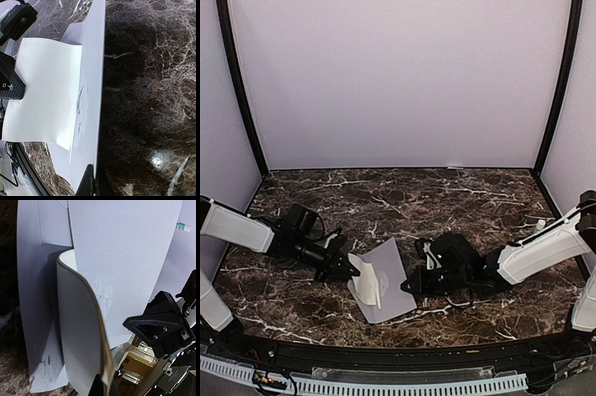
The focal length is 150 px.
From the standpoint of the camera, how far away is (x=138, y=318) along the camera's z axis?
0.19 m

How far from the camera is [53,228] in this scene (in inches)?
2.99

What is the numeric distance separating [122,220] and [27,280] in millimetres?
74

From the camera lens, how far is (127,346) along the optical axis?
0.75 metres

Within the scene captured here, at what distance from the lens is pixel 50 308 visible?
3.99 inches

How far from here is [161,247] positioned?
0.12 metres

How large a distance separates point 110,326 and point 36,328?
0.10m

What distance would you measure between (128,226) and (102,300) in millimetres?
70

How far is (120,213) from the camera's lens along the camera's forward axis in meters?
0.09

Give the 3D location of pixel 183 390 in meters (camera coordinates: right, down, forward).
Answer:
(2.621, 2.851, 3.549)

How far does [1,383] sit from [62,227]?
11.3 cm

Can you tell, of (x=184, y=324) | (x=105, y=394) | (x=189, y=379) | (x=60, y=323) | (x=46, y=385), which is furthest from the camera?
(x=189, y=379)

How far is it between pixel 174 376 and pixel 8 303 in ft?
3.27

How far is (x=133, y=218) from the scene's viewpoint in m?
0.10

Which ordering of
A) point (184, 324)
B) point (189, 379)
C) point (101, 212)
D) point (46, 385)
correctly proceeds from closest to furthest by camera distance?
point (101, 212)
point (46, 385)
point (184, 324)
point (189, 379)

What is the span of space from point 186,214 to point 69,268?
2.357 feet

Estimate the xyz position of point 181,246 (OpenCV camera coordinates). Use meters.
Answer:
(0.386, -0.240, 0.605)

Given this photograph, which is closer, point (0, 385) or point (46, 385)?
point (0, 385)

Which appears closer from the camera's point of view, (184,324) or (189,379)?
(184,324)

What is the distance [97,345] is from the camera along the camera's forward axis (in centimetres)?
7.9

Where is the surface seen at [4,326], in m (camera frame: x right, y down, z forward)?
(-0.053, 0.016, 0.074)

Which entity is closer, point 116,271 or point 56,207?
point 56,207

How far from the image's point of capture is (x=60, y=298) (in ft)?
0.31
